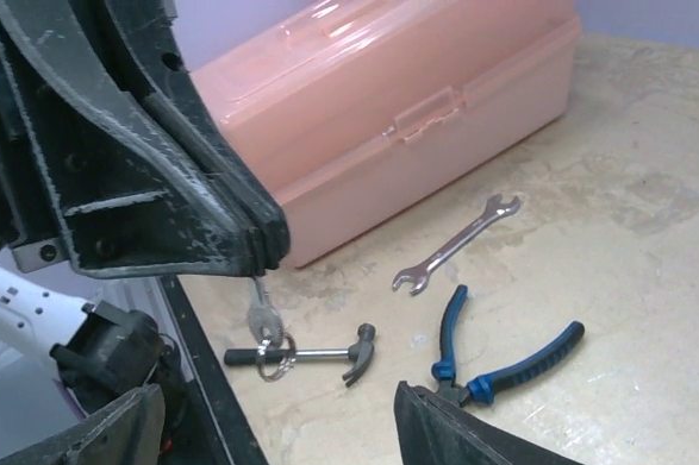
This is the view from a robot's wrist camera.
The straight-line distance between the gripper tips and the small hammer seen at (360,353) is 0.351 metres.
